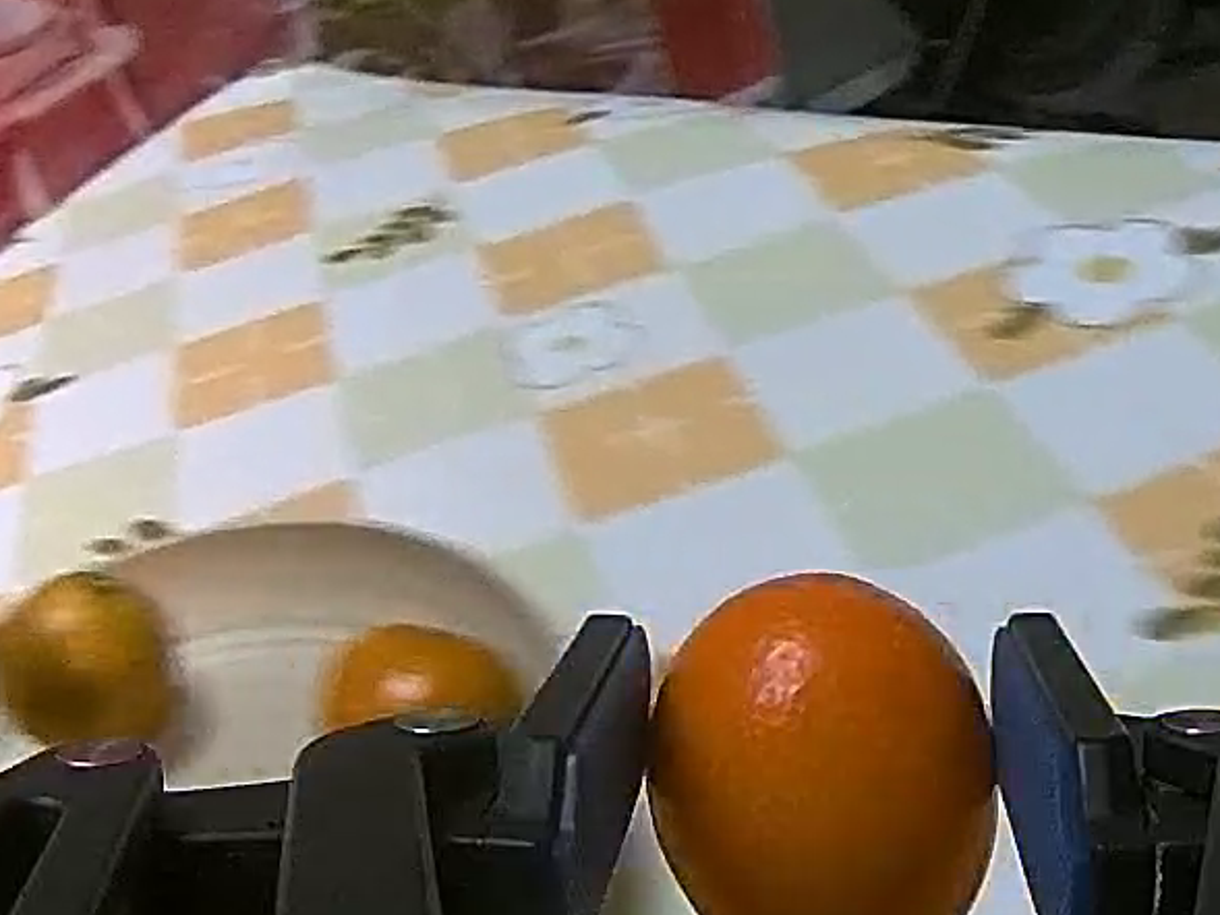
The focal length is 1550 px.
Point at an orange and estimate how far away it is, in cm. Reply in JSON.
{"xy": [815, 729], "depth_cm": 12.8}
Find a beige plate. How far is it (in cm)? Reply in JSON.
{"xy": [274, 599], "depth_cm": 35.4}
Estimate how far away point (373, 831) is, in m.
0.085
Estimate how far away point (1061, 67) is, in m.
1.402
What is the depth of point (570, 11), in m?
1.191
